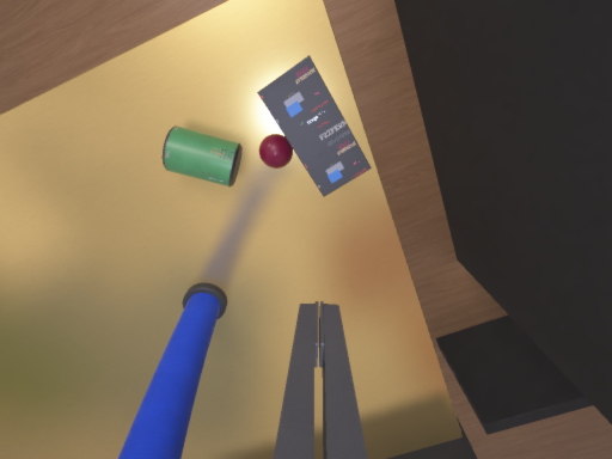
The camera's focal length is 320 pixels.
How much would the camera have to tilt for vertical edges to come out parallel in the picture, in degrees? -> 66
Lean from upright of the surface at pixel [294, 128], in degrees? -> 90
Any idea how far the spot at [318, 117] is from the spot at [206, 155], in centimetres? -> 23.1
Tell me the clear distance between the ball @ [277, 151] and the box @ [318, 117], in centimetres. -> 1.7
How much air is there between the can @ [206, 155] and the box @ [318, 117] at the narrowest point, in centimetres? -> 8.7
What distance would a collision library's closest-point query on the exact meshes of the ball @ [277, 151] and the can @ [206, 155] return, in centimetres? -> 2.8
